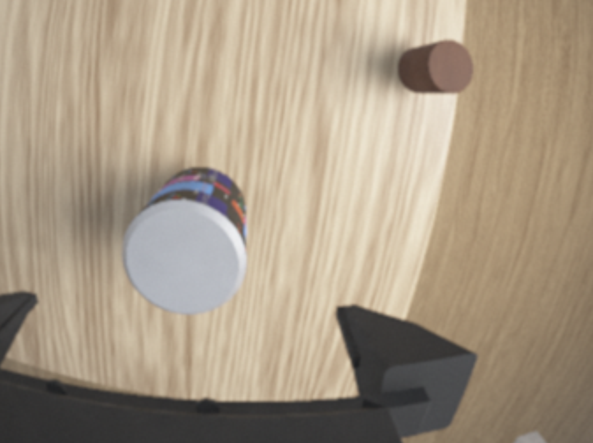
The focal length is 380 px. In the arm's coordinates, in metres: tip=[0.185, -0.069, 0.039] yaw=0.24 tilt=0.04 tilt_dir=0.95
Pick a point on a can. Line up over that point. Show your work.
Can: at (189, 243)
Going straight down, the gripper lands at: (203, 222)
Offset right in the picture ≈ -0.008 m
Offset up in the picture ≈ -0.012 m
Picture right, in the arm's axes = (cos(yaw), sin(yaw)) = (cos(0.24), sin(0.24)) = (0.971, 0.238)
Picture up, in the arm's axes = (-sin(yaw), cos(yaw)) = (-0.238, 0.971)
Move = offset right × picture right + offset up × picture up = -0.008 × (0.971, 0.238) + (-0.012) × (-0.238, 0.971) = (-0.005, -0.014) m
New position = tip + move = (0.185, -0.069) + (-0.005, -0.014) = (0.180, -0.083) m
Distance to move = √((-0.005)² + (-0.014)²) = 0.015 m
Lined up to begin with (within 0.02 m)? 0.015 < 0.02, so yes
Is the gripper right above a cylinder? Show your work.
Cylinder: at (437, 67)
Going straight down, the gripper lands at: (203, 222)
Offset right in the picture ≈ 0.159 m
Offset up in the picture ≈ 0.091 m
Picture right, in the arm's axes = (cos(yaw), sin(yaw)) = (cos(0.24), sin(0.24)) = (0.971, 0.238)
Picture up, in the arm's axes = (-sin(yaw), cos(yaw)) = (-0.238, 0.971)
Move = offset right × picture right + offset up × picture up = 0.159 × (0.971, 0.238) + 0.091 × (-0.238, 0.971) = (0.133, 0.126) m
New position = tip + move = (0.185, -0.069) + (0.133, 0.126) = (0.318, 0.057) m
Distance to move = √(0.133² + 0.126²) = 0.183 m
Lined up (within 0.02 m)? 0.183 ≥ 0.02, so no
